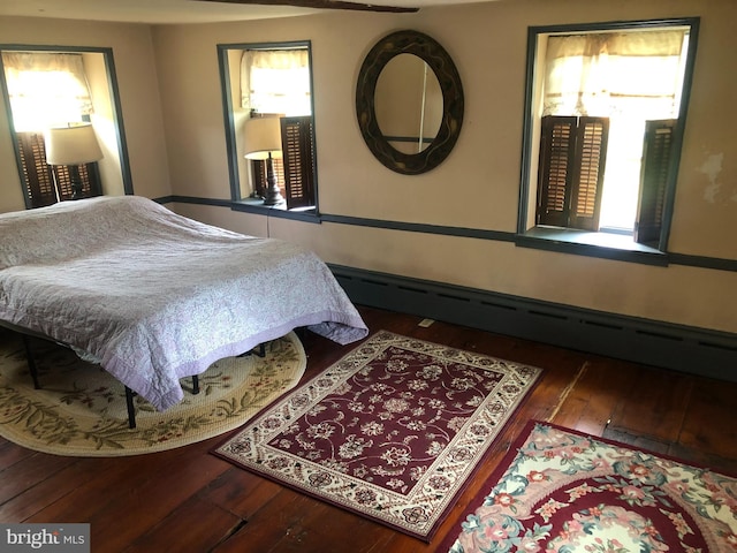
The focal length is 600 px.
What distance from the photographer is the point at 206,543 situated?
92.7 inches

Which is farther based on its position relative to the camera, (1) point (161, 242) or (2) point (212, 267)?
(1) point (161, 242)

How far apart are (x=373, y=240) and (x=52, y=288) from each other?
2210mm

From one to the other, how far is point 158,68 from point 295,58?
4.51ft

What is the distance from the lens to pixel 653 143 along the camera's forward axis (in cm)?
343

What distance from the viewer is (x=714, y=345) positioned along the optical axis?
3424mm

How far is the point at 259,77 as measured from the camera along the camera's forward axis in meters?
4.86

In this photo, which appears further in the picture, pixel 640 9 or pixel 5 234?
pixel 5 234

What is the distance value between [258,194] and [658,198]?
3.25 metres

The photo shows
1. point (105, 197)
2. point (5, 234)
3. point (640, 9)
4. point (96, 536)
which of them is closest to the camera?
point (96, 536)

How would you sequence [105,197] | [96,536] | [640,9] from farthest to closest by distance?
[105,197] → [640,9] → [96,536]

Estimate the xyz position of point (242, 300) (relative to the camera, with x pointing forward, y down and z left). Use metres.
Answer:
(3.44, 0.14, 0.72)

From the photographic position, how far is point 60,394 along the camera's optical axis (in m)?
3.44

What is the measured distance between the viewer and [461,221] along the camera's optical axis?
413cm

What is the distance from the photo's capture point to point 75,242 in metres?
4.07

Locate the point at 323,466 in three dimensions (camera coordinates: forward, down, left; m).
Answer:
(2.79, 0.88, 0.21)

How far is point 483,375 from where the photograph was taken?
11.8 feet

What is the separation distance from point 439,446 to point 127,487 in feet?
4.75

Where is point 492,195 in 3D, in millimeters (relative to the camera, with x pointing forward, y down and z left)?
(3961, -537, -818)

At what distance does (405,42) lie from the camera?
397 cm

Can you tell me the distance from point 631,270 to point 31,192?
4.36 meters

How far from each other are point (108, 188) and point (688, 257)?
451cm

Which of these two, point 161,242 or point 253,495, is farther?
point 161,242
